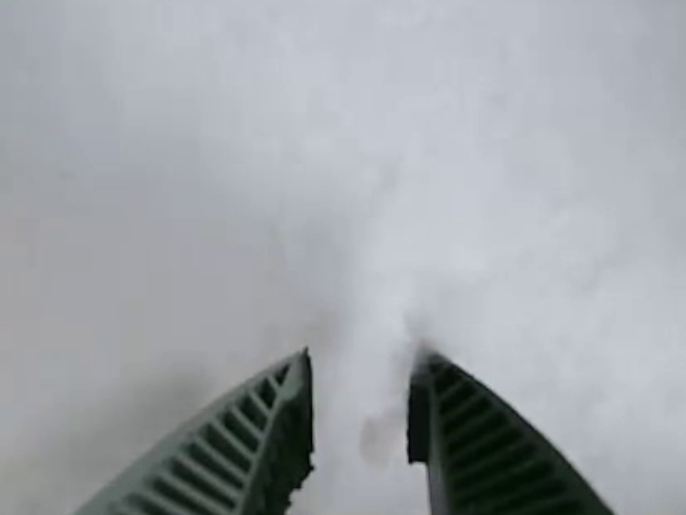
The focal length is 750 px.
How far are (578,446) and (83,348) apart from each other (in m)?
0.097

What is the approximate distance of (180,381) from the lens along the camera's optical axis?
145 mm

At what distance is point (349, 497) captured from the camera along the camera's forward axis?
145mm

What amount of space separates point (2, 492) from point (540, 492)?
0.104m

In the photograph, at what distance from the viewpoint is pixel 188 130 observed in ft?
0.477

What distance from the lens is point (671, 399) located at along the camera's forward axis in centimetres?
14.5

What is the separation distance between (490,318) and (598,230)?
27 mm

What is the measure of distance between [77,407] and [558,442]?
0.305 feet

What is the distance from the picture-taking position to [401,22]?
145mm

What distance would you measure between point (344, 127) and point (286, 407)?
5.8 cm

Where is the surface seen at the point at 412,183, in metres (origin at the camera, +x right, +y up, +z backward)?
(0.014, 0.014, -0.145)

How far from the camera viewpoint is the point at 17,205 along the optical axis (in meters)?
0.145

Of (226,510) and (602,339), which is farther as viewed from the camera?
(602,339)

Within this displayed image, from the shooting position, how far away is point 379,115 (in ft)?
0.477

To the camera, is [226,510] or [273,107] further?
[273,107]

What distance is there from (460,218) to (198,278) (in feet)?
0.171

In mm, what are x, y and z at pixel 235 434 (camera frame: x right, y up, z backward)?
(-16, -26, -110)

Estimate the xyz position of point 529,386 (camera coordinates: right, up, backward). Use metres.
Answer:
(0.036, -0.025, -0.146)

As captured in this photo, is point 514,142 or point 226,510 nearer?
point 226,510

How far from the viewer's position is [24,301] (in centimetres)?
14.5

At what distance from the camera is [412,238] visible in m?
0.145
